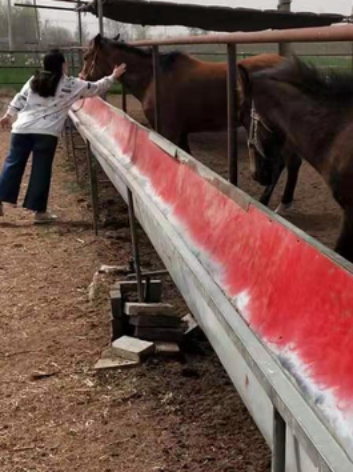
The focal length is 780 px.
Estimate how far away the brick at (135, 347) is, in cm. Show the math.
Edges: (111, 343), (153, 354)
True size ≈ 23.0 cm
Size in the image = √((153 - 111)² + (354 - 343)²) = 43 px
Depth = focal length × true size / size in the image = 780 × 23.0 / 43 = 417.2 cm
